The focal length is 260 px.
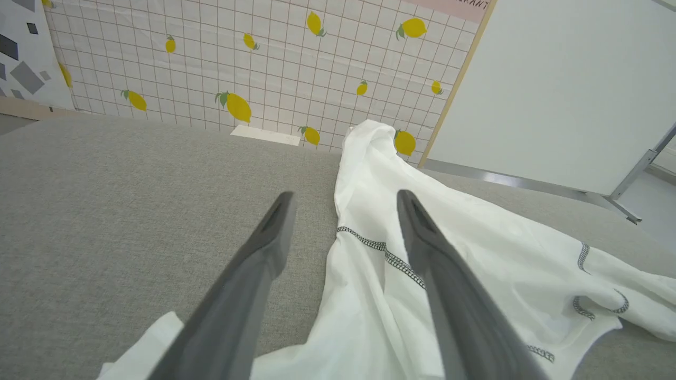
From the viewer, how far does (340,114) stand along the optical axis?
872mm

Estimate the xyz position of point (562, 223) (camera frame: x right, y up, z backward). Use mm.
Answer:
(346, -64, -384)

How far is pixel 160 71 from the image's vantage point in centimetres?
79.1

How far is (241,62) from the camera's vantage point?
0.781 metres

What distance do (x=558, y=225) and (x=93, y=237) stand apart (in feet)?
1.829

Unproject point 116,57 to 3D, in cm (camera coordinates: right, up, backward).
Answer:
(-67.5, 38.3, -76.2)

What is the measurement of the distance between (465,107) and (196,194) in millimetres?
1059

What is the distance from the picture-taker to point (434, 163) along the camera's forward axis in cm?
116.7

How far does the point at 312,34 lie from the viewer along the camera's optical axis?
74.0 centimetres

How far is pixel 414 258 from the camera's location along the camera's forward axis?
0.085 m

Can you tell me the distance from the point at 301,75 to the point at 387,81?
26.8 centimetres

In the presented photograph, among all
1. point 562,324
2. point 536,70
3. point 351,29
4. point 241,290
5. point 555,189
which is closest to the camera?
point 241,290

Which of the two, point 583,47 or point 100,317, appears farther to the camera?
point 583,47

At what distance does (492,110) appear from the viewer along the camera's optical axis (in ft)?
3.403

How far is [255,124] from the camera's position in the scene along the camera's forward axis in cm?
89.2

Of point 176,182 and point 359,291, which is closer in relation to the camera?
point 359,291

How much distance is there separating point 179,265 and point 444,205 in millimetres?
260

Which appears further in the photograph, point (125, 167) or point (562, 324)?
point (125, 167)

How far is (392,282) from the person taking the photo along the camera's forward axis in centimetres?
20.6

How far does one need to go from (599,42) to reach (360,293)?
4.290 feet

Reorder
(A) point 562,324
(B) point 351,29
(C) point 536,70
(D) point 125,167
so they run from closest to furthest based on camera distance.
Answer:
(A) point 562,324 < (D) point 125,167 < (B) point 351,29 < (C) point 536,70

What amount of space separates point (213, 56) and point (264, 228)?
86.2 centimetres

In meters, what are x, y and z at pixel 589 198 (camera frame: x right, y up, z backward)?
(1.318, -0.085, -1.295)
